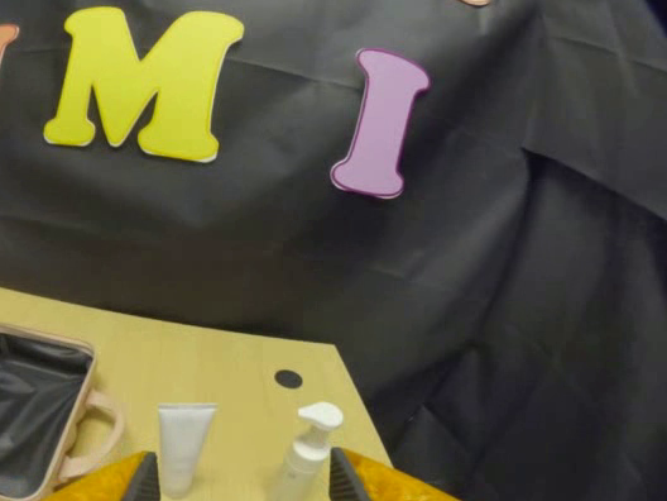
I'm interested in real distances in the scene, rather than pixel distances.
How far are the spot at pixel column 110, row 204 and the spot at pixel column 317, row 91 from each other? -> about 44.6 cm
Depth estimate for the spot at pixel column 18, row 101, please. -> about 52.4 cm
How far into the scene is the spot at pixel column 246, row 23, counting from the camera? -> about 59.5 cm
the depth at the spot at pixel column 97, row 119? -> about 57.8 cm
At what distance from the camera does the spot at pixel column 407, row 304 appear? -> about 92.2 cm
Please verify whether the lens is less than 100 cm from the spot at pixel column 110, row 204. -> yep
